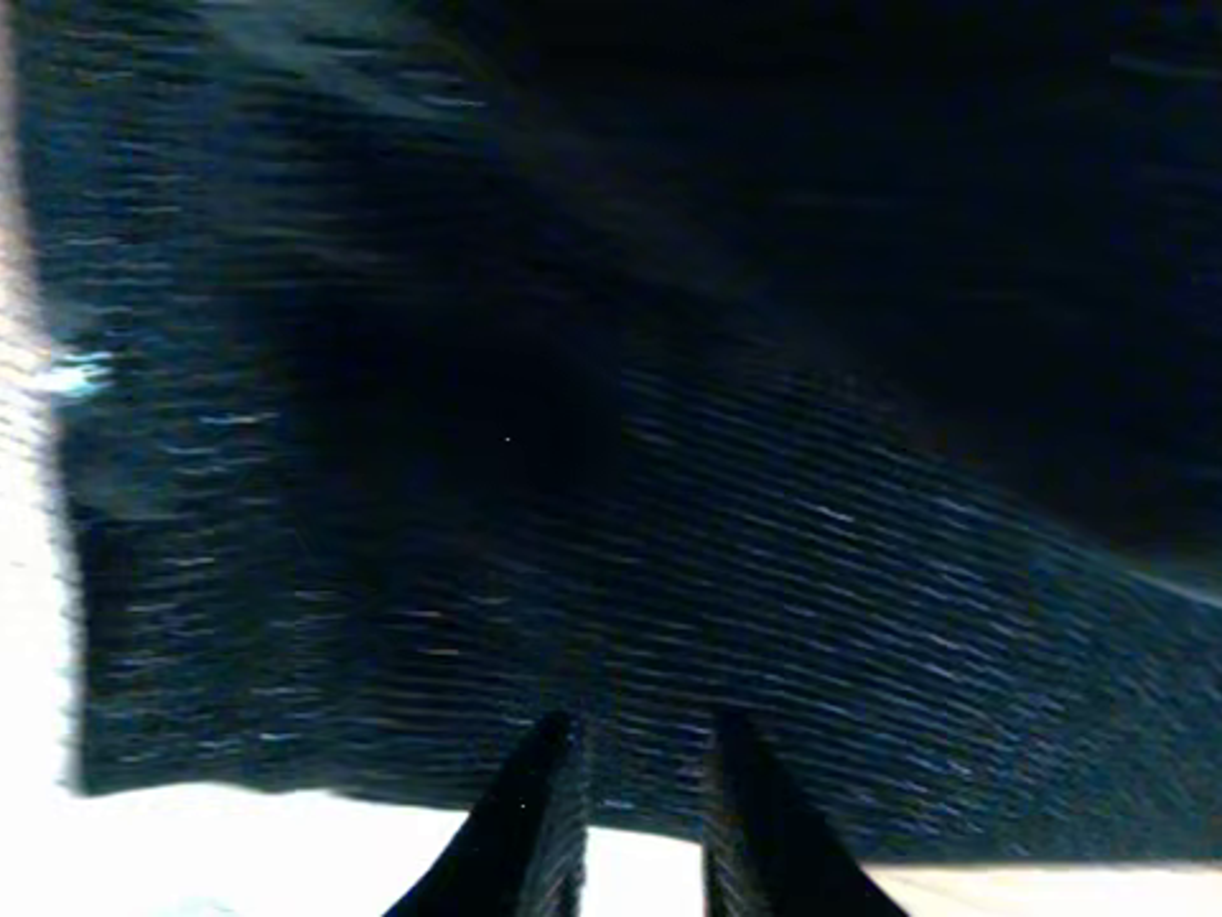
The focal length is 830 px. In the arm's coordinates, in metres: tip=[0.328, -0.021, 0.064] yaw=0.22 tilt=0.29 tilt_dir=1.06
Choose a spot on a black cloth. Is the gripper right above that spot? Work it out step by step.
Black cloth: pixel (742, 355)
Spot straight below the gripper: (553, 555)
Gap right in the picture ≈ 0.035 m
Gap up in the picture ≈ 0.038 m
Picture right, in the arm's axes = (cos(yaw), sin(yaw)) = (cos(0.22), sin(0.22)) = (0.976, 0.218)
Picture up, in the arm's axes = (-sin(yaw), cos(yaw)) = (-0.218, 0.976)
Move = gap right * picture right + gap up * picture up = 0.035 * (0.976, 0.218) + 0.038 * (-0.218, 0.976) = (0.026, 0.045) m
New position = tip + move = (0.328, -0.021) + (0.026, 0.045) = (0.354, 0.024) m
Length of the move = sqrt(0.026^2 + 0.045^2) = 0.052 m
Lined up (within 0.02 m)? 0.052 >= 0.02, so no
